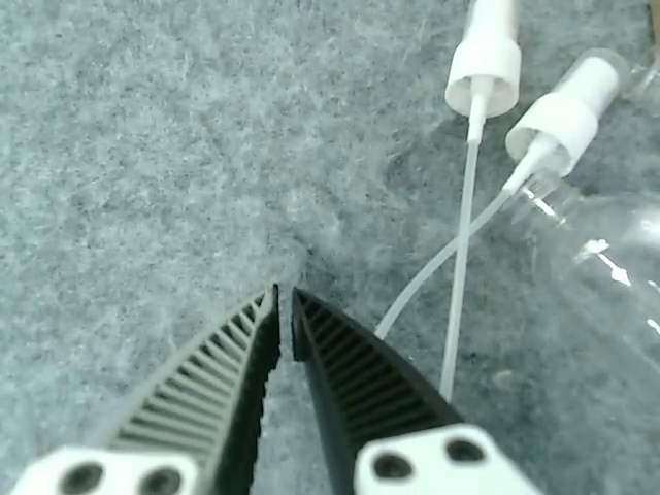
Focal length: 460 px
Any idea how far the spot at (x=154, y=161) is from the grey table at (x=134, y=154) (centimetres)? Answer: 0.7 cm.
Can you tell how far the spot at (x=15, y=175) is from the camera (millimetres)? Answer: 154 mm.
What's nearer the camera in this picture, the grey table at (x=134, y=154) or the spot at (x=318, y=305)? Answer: The spot at (x=318, y=305).
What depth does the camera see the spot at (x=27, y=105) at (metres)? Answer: 0.158 m.
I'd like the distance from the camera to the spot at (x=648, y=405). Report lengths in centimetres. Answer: 13.5 cm.
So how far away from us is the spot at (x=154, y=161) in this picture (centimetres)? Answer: 15.3 cm.
